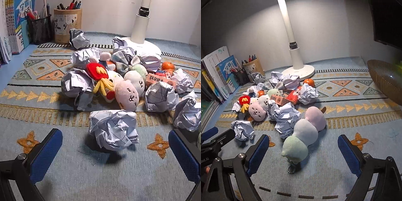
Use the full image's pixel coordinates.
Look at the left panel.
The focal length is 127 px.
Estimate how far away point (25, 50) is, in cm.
33.5
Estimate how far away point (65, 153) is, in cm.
15.2
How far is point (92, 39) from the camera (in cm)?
43.7
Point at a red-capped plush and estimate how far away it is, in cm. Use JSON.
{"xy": [97, 71], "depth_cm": 19.4}
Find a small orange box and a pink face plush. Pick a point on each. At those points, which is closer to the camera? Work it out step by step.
Small orange box: at (160, 80), depth ≈ 22.1 cm
Pink face plush: at (127, 95), depth ≈ 19.5 cm
Depths: 19.5 < 22.1
Closer to the camera: pink face plush
